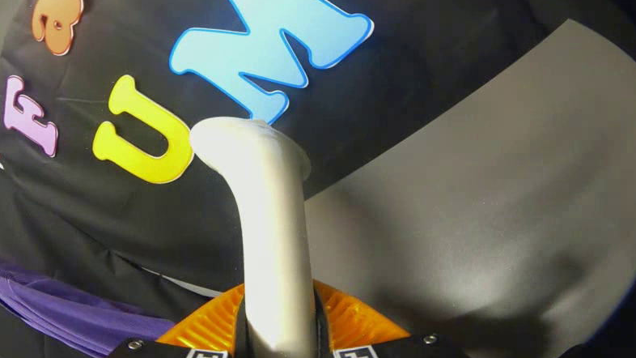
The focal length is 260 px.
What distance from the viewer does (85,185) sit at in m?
0.637

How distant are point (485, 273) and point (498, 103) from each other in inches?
6.21

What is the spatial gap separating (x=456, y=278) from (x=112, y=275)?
1.134 meters

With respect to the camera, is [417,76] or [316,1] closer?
[316,1]

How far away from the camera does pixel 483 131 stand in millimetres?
187

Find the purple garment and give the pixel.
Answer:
[61,308]

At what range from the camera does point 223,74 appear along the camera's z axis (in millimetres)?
465

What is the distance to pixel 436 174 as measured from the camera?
205 millimetres

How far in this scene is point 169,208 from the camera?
70.5 cm

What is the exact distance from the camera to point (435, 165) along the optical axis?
21.0cm

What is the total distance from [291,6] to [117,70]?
42.4cm

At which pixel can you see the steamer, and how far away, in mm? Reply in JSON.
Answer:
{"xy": [271, 249], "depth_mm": 111}

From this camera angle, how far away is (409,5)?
1.216 ft

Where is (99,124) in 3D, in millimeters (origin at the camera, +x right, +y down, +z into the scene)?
(-576, -166, 518)

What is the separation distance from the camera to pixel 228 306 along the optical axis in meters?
0.104

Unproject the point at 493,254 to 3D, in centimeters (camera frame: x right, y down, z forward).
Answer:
(11.7, 5.6, 13.9)

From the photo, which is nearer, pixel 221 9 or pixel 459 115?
pixel 459 115

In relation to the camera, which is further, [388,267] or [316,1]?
[316,1]

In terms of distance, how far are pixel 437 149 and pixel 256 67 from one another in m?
0.390
